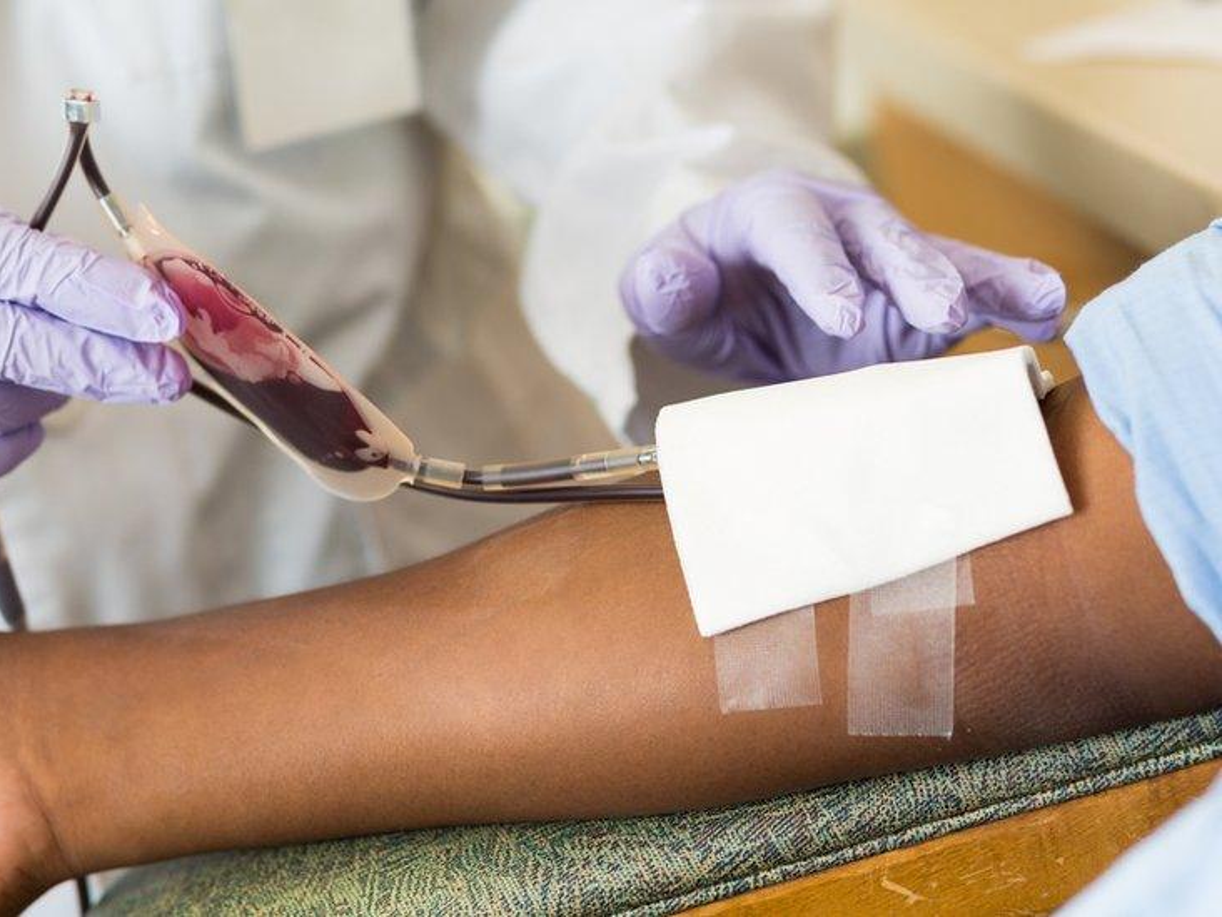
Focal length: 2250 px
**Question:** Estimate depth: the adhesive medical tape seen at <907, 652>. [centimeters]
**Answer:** It's roughly 56.1 centimeters from the lens.

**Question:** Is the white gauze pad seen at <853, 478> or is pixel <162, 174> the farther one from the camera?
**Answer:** Looks like pixel <162, 174>.

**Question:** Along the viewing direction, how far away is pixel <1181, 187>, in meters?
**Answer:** Estimated at 0.796 meters.

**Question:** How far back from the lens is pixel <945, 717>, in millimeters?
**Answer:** It's 563 millimeters away.

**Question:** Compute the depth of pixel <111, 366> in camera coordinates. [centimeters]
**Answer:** I'd estimate 62.0 centimeters.

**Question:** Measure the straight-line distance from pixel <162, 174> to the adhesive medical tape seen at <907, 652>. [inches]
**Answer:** About 12.8 inches.

